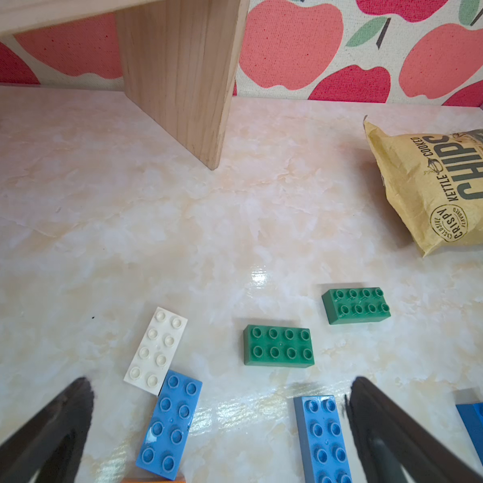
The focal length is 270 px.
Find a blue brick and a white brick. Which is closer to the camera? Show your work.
Blue brick: pixel (169, 424), depth ≈ 21.2 cm
White brick: pixel (156, 351), depth ≈ 23.7 cm
Comparison: 21.2 < 23.7
Answer: blue brick
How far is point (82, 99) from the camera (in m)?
0.422
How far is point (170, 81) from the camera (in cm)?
34.7
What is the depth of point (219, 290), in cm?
29.6
